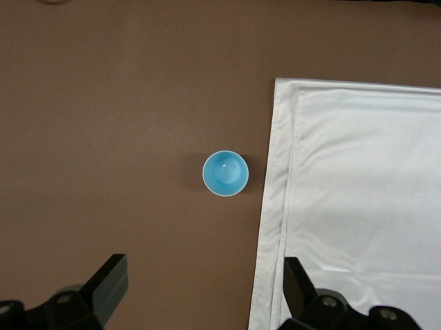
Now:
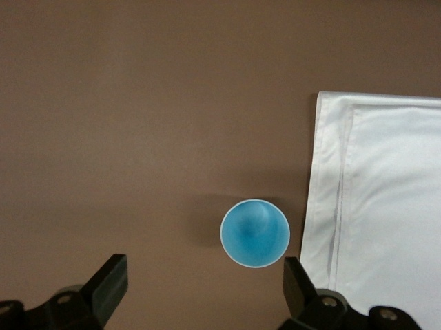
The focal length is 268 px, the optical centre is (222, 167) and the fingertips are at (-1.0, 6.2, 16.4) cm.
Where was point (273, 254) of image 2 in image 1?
[239, 186]
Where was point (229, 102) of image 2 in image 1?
[211, 86]
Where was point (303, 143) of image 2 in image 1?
[265, 115]
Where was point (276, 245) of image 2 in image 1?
[240, 180]
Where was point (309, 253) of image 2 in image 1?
[269, 194]
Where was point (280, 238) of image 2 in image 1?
[243, 175]
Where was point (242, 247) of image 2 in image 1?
[218, 183]
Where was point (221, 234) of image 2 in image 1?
[203, 175]
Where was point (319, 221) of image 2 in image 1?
[276, 171]
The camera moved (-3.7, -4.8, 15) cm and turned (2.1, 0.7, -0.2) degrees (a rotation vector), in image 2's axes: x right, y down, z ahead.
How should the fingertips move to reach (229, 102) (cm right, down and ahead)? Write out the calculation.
Same point in image 1: (211, 86)
Lens distortion: small
With the camera's turn undone = (211, 86) rotated by (-2.1, -0.7, 0.2) degrees = (208, 97)
Shift in x = 208 - 229 = -21 px
Pixels from centre = 208 - 222 = -14 px
Depth = (focal length * move right - pixels from centre * move ahead) / shift = (268 * (-3.7) - (-14) * 15) / (-21) = (-991.6 - (-210)) / (-21) = -781.6 / (-21) = 37.2 cm
Right of the camera = (x - centre x) * depth / focal length = (229 - 222) * 37.2 / 268 = 1.0 cm
Down from the camera = (y - centre y) * depth / focal length = (102 - 167) * 37.2 / 268 = -9.0 cm
From the fingertips = (right, down, depth) - fingertips = (1.0, -9.0, 37.2) - (-1.0, 6.2, 16.4) = (2.0, -15.2, 20.8) cm
Is that point where the fingertips would close? no
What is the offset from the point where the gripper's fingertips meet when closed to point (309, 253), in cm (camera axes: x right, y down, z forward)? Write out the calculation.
Same point in image 1: (269, 194)
Lens distortion: small
With the camera's turn undone = (269, 194) rotated by (-2.1, -0.7, 0.2) degrees = (266, 204)
Shift in y = 204 - 253 = -49 px
Pixels from centre = 204 - 167 = 37 px
Depth = (focal length * move down - pixels from centre * move ahead) / shift = (268 * (-4.8) - 37 * 15) / (-49) = (-1286.4 - 555) / (-49) = -1841.4 / (-49) = 37.6 cm
Right of the camera = (x - centre x) * depth / focal length = (309 - 222) * 37.6 / 268 = 12.2 cm
Down from the camera = (y - centre y) * depth / focal length = (253 - 167) * 37.6 / 268 = 12.1 cm
From the fingertips = (right, down, depth) - fingertips = (12.2, 12.1, 37.6) - (-1.0, 6.2, 16.4) = (13.2, 5.9, 21.2) cm
Is that point where the fingertips would close? no
